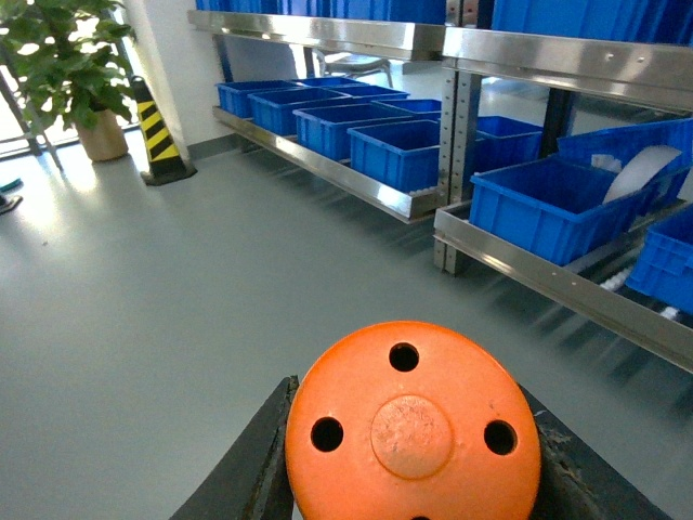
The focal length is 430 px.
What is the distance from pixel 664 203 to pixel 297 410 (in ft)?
6.60

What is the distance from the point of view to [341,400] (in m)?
0.07

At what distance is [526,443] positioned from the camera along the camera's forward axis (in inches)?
2.80

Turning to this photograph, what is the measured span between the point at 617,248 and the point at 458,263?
593mm

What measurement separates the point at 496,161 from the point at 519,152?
0.14 m

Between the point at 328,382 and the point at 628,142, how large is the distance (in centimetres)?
171.3

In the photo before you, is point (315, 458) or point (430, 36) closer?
point (315, 458)

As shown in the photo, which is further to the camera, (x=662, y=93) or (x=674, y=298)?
(x=674, y=298)

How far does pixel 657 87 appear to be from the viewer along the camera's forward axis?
2.707 feet

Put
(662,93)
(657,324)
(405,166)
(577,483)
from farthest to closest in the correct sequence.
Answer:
(405,166) > (657,324) > (662,93) > (577,483)

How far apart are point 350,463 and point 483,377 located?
0.088 ft

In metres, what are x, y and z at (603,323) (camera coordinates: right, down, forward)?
(0.650, 0.142, 1.116)

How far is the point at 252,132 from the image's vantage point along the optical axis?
8.345 feet

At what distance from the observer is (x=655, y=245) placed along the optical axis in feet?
3.48

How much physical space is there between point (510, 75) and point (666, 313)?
0.70 meters

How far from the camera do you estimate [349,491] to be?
6.8 centimetres

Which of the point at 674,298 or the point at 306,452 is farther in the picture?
the point at 674,298

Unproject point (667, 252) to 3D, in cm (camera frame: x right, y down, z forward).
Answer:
(76.6, -3.8, 104.6)

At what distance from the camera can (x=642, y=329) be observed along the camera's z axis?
1.05 metres

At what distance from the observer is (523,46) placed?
39.70 inches

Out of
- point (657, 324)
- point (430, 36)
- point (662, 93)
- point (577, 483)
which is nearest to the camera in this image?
point (577, 483)

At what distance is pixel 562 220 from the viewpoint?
1.14m

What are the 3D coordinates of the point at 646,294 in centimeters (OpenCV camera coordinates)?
(76.4, 6.6, 111.6)
